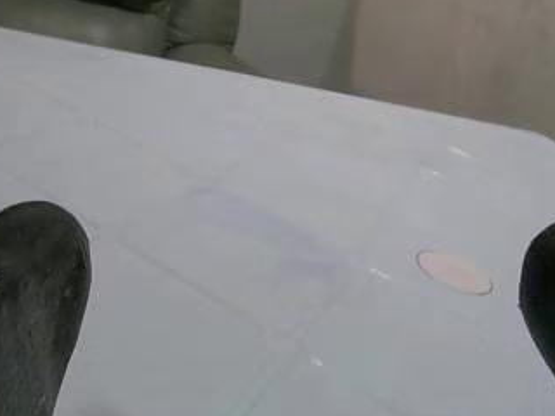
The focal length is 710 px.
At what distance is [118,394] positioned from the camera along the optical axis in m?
0.251

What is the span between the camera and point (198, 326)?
0.304 m

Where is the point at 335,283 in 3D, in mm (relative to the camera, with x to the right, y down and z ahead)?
(31, 40, 379)

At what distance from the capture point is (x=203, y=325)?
1.005ft

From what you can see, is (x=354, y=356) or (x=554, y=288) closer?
(x=554, y=288)

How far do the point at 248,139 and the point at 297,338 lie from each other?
0.265 meters

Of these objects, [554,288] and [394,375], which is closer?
[554,288]

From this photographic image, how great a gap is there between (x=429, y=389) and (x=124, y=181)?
21.1 centimetres

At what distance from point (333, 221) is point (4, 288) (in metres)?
0.388

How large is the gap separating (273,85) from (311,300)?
1.355 feet

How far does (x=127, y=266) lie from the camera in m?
0.331

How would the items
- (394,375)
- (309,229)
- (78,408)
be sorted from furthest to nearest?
(309,229)
(394,375)
(78,408)

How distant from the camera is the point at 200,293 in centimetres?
32.9

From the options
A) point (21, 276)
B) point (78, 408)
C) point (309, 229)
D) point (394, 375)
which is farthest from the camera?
point (309, 229)

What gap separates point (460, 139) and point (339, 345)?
0.483m

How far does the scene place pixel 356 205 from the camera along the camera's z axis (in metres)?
0.493

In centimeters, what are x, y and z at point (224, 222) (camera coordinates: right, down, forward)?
(-3.1, 0.8, 40.4)

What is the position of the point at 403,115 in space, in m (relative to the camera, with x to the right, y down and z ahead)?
(0.139, -0.104, 0.776)

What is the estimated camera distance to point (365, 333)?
0.340m

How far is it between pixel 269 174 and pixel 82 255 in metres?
0.407

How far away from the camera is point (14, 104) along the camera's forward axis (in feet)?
1.561

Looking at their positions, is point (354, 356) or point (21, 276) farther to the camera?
point (354, 356)

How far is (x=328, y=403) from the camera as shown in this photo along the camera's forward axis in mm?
284
